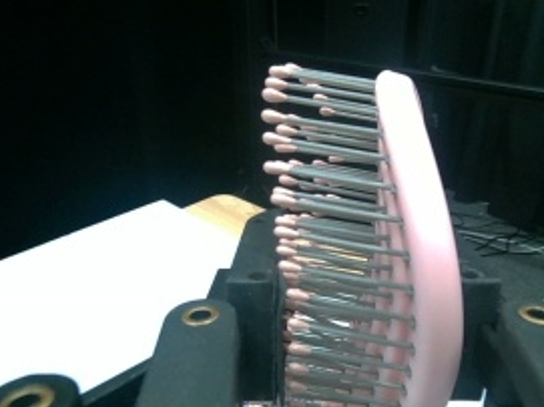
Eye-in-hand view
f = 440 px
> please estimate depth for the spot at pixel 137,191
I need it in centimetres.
133.0
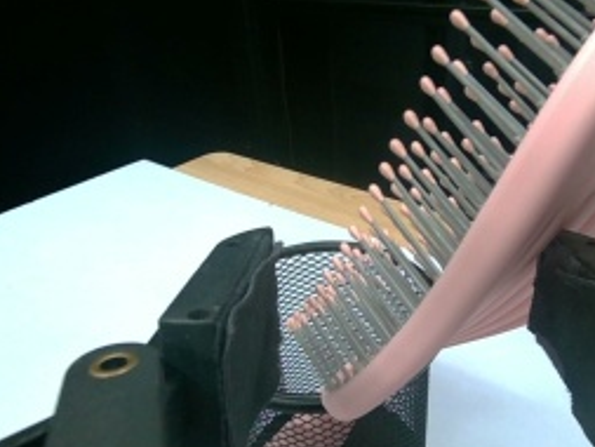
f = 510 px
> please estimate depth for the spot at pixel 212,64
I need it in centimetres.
141.6
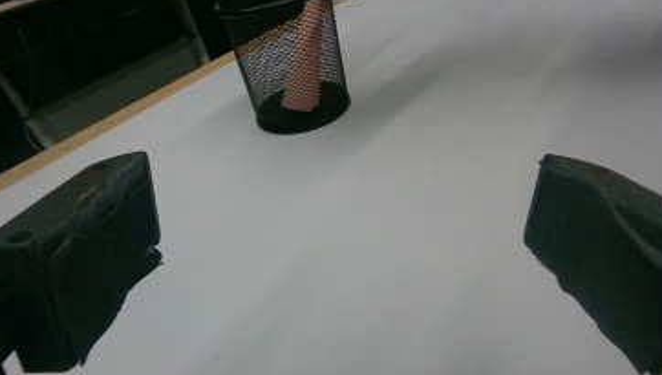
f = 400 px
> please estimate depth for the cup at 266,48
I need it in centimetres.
27.8
